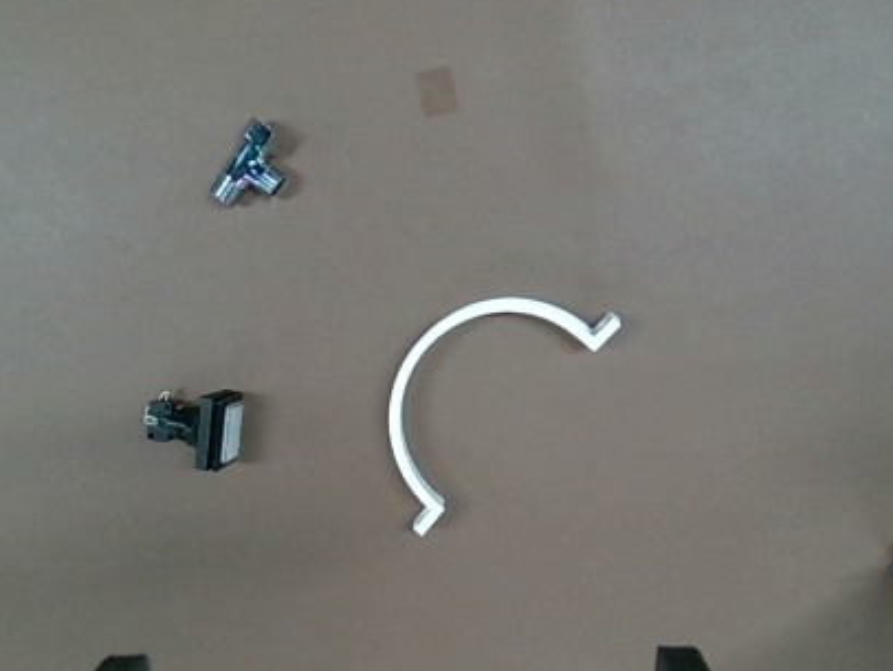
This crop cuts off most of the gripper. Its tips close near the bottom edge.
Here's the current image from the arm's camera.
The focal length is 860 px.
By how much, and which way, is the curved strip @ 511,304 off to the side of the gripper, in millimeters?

42 mm right

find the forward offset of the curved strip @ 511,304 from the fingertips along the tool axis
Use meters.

~0.414 m

